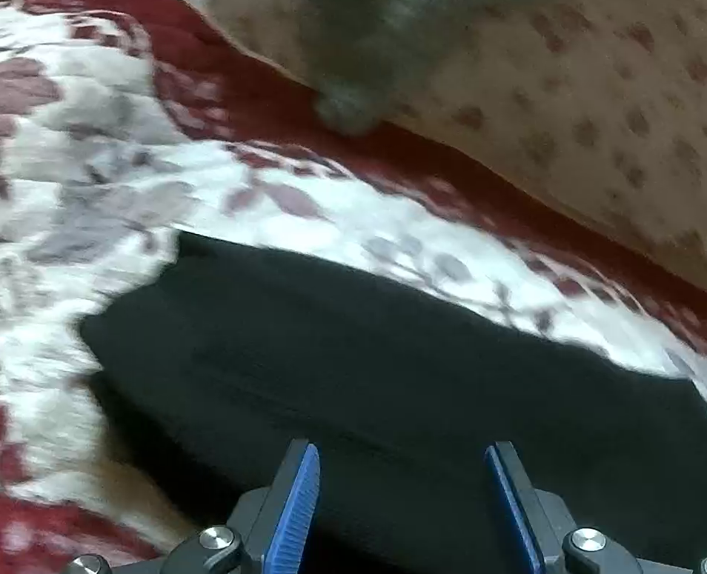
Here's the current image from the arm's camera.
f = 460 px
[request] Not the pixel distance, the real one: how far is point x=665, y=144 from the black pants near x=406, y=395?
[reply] Roughly 405 mm
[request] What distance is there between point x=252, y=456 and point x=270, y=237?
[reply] Roughly 177 mm
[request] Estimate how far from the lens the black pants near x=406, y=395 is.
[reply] Roughly 181 mm
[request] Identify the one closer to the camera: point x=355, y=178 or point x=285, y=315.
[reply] Point x=285, y=315
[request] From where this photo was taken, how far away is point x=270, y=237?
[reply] Roughly 294 mm
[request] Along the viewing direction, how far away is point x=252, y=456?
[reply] Roughly 143 mm
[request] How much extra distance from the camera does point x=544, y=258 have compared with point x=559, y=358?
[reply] Roughly 134 mm
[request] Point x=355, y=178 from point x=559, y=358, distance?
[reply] Roughly 233 mm
